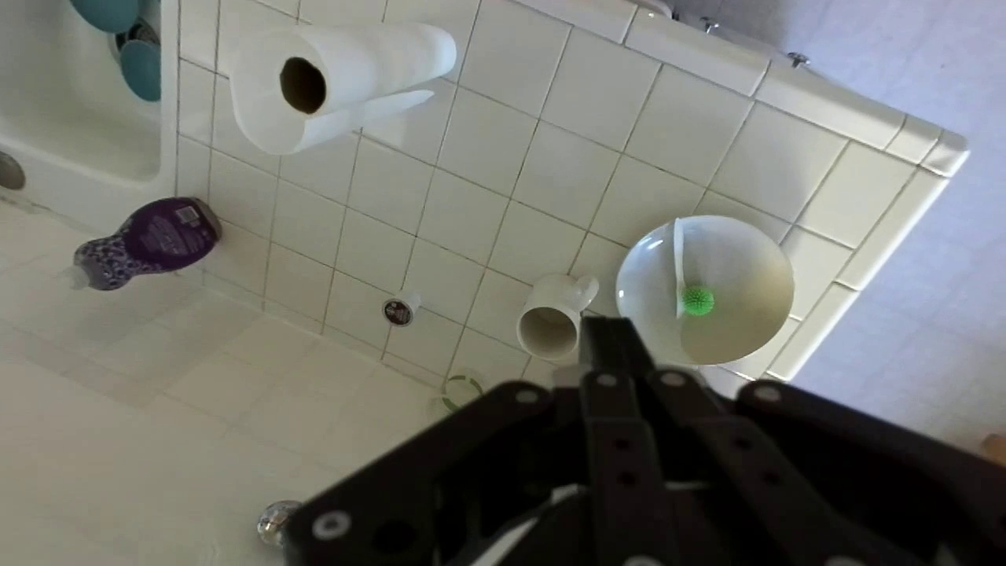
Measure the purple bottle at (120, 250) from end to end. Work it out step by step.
Physical size: about 21.5 cm
Opposite edges: (68, 268), (217, 218)
Size in pixels = sqrt((217 - 68)^2 + (268 - 218)^2) = 157 px
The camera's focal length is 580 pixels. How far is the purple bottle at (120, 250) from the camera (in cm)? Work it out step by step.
Distance from the camera = focal length * physical size / size in pixels = 580 * 21.5 / 157 = 79.4 cm
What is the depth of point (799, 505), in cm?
8.2
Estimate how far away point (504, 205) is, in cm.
77.8
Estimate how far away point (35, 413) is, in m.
0.37
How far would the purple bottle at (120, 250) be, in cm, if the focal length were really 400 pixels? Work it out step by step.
Distance from the camera = focal length * physical size / size in pixels = 400 * 21.5 / 157 = 54.8 cm
